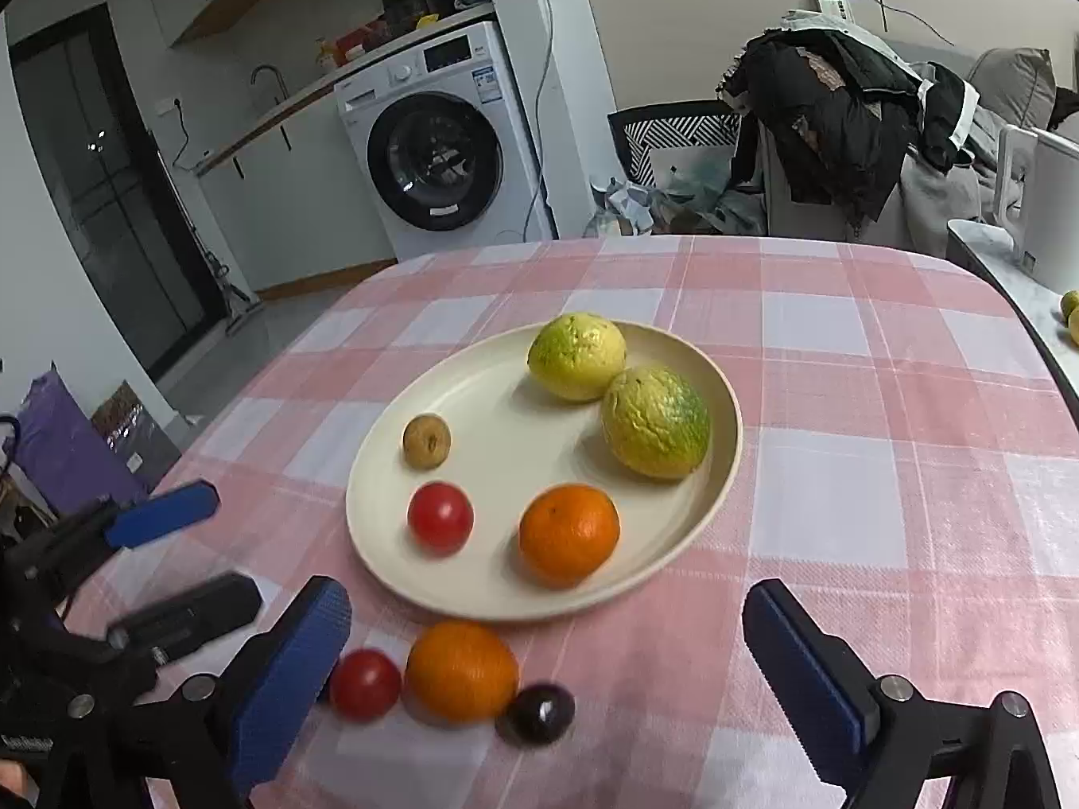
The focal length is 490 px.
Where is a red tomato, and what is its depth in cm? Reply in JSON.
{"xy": [440, 516], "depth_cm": 20.5}
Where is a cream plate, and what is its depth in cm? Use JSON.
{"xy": [491, 411], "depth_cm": 28.8}
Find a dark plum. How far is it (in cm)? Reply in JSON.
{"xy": [540, 711], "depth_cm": 14.3}
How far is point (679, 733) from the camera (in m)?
0.144
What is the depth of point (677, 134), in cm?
144.5
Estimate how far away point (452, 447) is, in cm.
27.5
